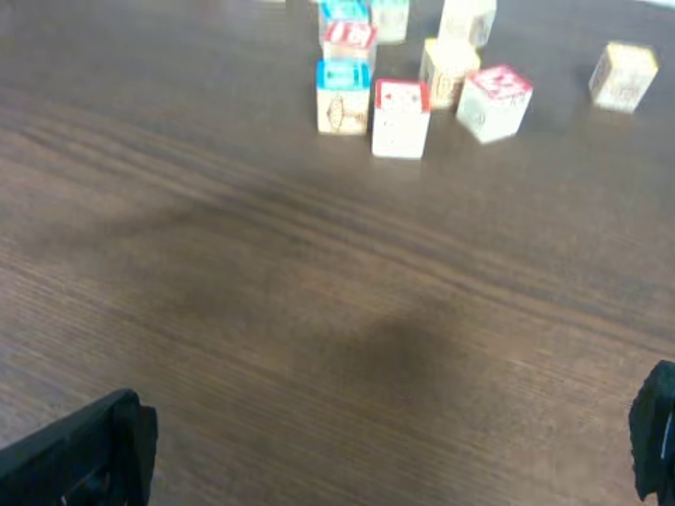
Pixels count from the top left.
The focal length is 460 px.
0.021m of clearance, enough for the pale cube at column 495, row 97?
No.
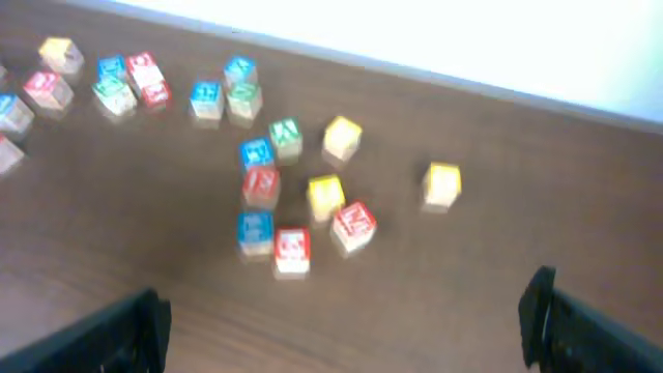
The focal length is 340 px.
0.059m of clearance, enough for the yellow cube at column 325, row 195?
Yes.
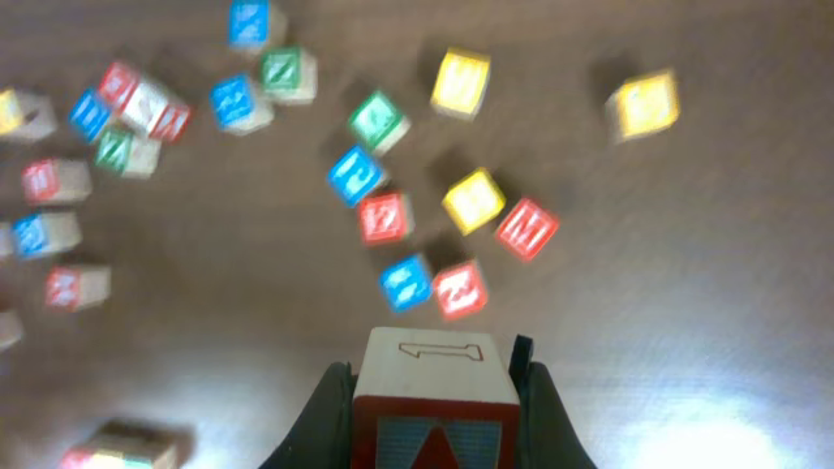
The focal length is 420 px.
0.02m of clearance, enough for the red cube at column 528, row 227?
No.
